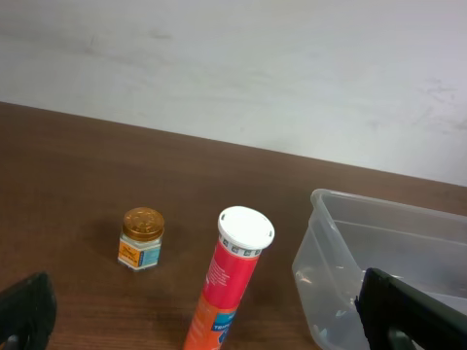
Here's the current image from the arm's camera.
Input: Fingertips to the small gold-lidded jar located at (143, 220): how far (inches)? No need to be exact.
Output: ~8 inches
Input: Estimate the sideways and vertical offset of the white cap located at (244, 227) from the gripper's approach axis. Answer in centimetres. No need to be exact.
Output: 2 centimetres to the right, 3 centimetres down
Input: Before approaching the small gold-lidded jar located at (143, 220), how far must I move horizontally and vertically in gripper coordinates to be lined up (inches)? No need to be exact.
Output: 2 inches to the left, 4 inches down
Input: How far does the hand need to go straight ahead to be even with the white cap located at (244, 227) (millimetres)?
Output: ~79 millimetres
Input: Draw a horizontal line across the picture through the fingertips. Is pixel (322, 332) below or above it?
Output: below
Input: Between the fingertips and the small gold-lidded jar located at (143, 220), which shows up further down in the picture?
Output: the fingertips
